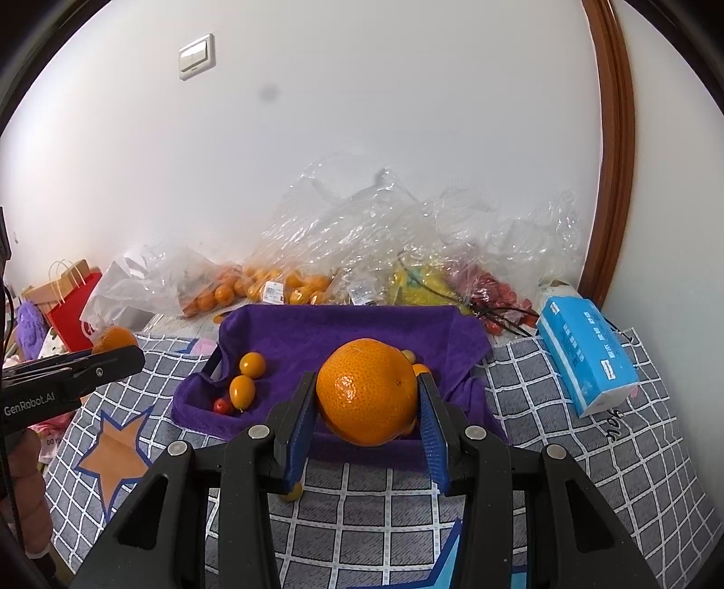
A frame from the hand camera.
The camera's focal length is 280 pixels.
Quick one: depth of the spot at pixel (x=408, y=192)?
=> From the viewpoint of this photo, the spot at pixel (x=408, y=192) is 44.3 centimetres away.
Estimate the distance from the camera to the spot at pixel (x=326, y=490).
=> Looking through the camera, the spot at pixel (x=326, y=490) is about 22.2 centimetres away.
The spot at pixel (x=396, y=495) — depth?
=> The spot at pixel (x=396, y=495) appears at a camera distance of 21.2 centimetres.
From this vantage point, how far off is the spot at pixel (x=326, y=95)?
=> The spot at pixel (x=326, y=95) sits 35.7 centimetres from the camera.
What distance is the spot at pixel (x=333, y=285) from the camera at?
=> The image puts the spot at pixel (x=333, y=285) at a depth of 43.1 centimetres.
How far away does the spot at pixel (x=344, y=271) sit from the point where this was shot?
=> The camera is separated from the spot at pixel (x=344, y=271) by 43.8 centimetres.
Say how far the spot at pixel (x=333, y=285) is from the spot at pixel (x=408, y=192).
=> Measured point to point, the spot at pixel (x=333, y=285) and the spot at pixel (x=408, y=192) are 20.2 centimetres apart.
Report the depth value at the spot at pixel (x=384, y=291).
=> The depth of the spot at pixel (x=384, y=291) is 42.0 centimetres.
